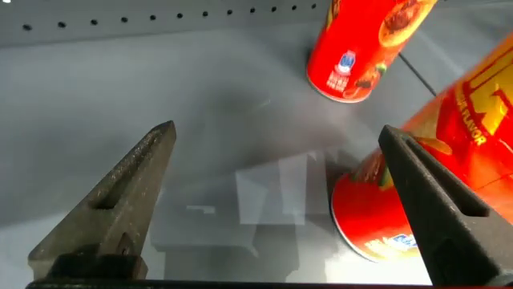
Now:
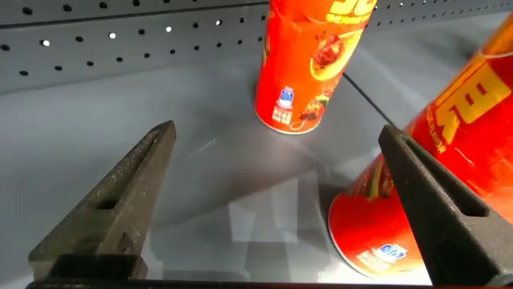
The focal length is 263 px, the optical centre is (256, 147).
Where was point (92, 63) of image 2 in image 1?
[154, 17]
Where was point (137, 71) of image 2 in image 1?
[194, 28]
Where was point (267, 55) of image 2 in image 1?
[333, 18]
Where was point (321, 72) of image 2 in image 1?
[389, 38]
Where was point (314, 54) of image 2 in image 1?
[387, 17]
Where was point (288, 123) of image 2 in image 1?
[342, 90]
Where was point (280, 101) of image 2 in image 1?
[338, 66]
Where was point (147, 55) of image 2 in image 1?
[204, 13]
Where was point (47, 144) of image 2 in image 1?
[116, 91]
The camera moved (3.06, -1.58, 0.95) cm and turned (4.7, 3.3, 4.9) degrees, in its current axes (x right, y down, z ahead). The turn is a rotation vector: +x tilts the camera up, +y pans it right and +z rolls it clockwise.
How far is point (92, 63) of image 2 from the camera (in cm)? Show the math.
Match in image 1: (154, 17)
Lens distortion: small
With the camera's turn undone = (154, 17) rotated by (-4.7, -3.3, -4.9) degrees = (130, 50)
Parallax in x = 130 - 92 = 38 px
Pixels from centre = 130 - 256 = -126 px
Depth = (focal length · move right - pixels from centre · move ahead) / parallax = (263 · 3.06 - (-126) · 0.95) / 38 = (804.78 - (-119.7)) / 38 = 924.48 / 38 = 24.3 cm
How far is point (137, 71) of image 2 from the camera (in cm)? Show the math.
Match in image 1: (194, 28)
Lens distortion: small
With the camera's turn undone = (194, 28) rotated by (-4.7, -3.3, -4.9) degrees = (171, 58)
Parallax in x = 171 - 137 = 34 px
Pixels from centre = 171 - 256 = -85 px
Depth = (focal length · move right - pixels from centre · move ahead) / parallax = (263 · 3.06 - (-85) · 0.95) / 34 = (804.78 - (-80.75)) / 34 = 885.53 / 34 = 26.0 cm
